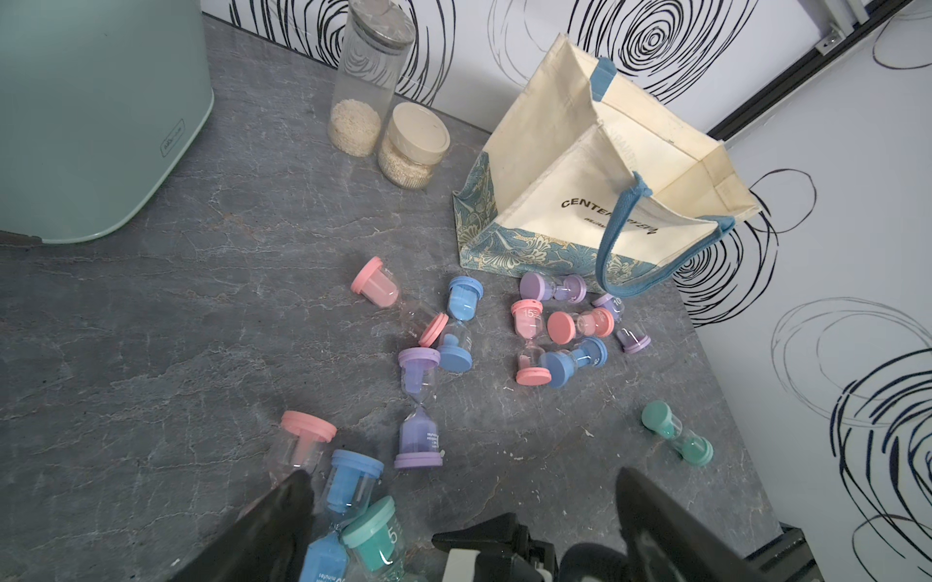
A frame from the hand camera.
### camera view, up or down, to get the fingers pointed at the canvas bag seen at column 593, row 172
up

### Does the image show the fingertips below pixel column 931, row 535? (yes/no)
No

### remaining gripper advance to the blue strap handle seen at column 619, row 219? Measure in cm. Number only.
27.1

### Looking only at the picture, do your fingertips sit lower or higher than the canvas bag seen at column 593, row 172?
Lower

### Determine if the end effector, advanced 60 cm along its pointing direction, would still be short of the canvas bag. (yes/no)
No

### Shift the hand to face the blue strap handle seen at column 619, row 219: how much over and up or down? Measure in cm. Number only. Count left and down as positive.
(-16.2, +0.0)

